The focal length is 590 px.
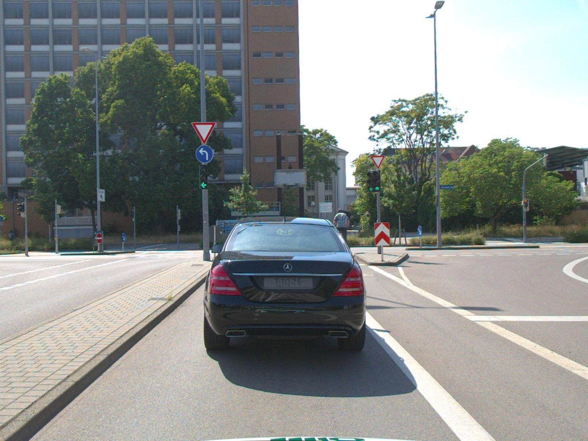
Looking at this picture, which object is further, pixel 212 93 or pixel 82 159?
pixel 212 93

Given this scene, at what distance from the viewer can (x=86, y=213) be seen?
238 feet

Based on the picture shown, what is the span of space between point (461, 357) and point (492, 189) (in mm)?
44662

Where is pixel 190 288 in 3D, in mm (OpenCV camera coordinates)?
(-2099, 1318, 12065)

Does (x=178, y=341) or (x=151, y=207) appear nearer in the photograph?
(x=178, y=341)

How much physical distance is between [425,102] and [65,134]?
41.3 metres

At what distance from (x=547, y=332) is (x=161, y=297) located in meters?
6.32

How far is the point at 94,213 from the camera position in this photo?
206 ft

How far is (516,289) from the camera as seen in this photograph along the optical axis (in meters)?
13.2

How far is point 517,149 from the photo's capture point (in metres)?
49.5

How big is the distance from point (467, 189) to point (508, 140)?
676 cm

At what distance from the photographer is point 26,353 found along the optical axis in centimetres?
617

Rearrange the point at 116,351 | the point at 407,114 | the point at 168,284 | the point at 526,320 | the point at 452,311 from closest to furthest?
the point at 116,351 < the point at 526,320 < the point at 452,311 < the point at 168,284 < the point at 407,114

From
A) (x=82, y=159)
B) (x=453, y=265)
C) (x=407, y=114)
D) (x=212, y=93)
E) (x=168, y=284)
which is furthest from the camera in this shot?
(x=407, y=114)

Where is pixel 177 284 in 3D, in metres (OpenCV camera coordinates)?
(-2.51, 1.31, 12.72)

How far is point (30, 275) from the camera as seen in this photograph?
17957mm

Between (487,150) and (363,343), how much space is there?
158 ft

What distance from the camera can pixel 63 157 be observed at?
55.7 meters

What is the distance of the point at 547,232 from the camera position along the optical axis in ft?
167

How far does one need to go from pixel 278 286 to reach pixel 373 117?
234ft

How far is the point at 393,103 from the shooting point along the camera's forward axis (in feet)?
249

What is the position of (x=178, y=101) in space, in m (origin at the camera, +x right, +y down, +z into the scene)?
(-11.36, -11.15, 58.07)

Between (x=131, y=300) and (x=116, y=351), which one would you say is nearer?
(x=116, y=351)
